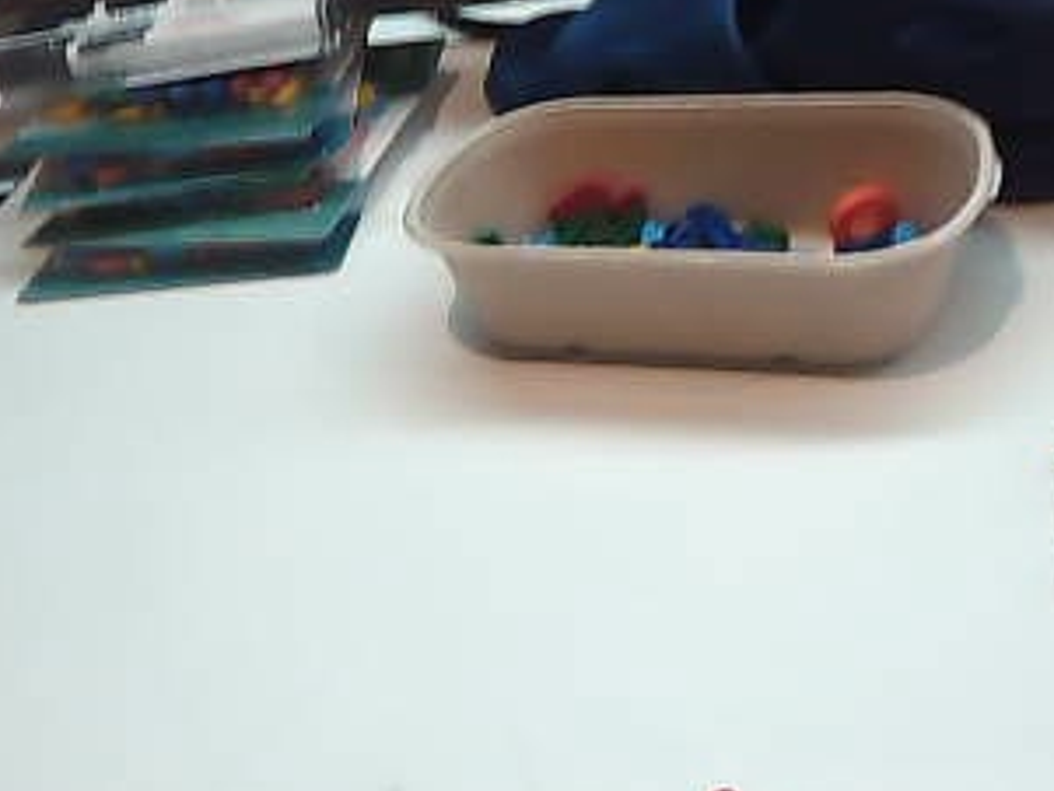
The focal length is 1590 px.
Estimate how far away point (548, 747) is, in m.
0.38
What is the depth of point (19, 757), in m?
0.40
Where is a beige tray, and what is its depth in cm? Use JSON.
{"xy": [765, 155], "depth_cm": 56.0}
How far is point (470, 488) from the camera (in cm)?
46.9
